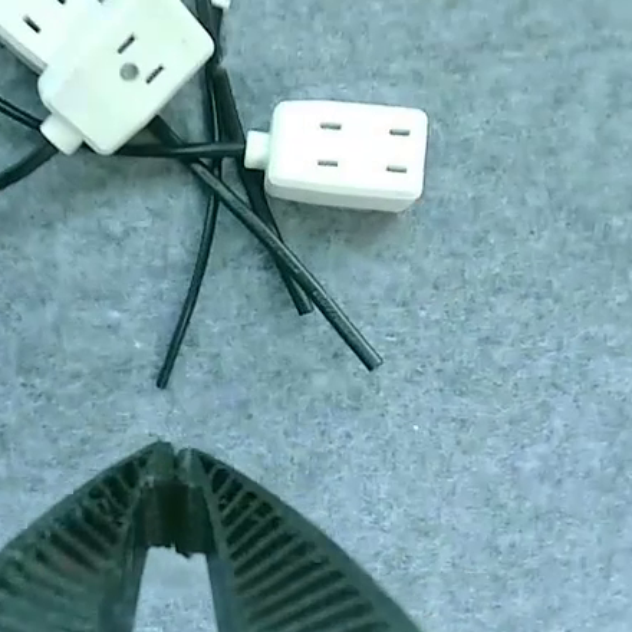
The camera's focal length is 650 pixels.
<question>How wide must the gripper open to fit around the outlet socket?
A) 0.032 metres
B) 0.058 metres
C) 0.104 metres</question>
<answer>A</answer>
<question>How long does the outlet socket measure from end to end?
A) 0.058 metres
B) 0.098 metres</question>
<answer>A</answer>
